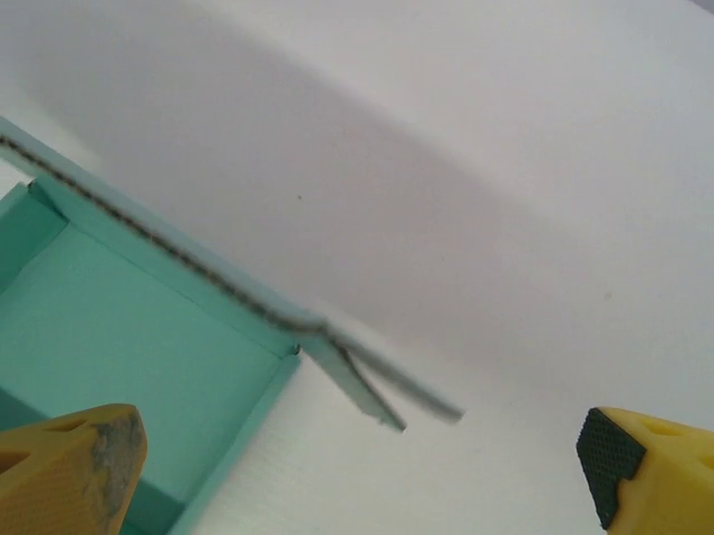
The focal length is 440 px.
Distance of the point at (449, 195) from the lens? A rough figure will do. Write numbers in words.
twenty-seven centimetres
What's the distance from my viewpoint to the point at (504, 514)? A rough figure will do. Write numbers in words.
twenty-three centimetres
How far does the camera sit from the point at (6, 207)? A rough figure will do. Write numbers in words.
twenty centimetres
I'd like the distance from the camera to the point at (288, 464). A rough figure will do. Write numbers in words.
twenty-two centimetres
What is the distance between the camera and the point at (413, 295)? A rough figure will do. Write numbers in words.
twenty-five centimetres
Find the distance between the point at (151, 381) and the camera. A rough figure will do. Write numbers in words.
twenty-two centimetres
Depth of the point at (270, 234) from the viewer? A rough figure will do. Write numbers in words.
twenty-five centimetres
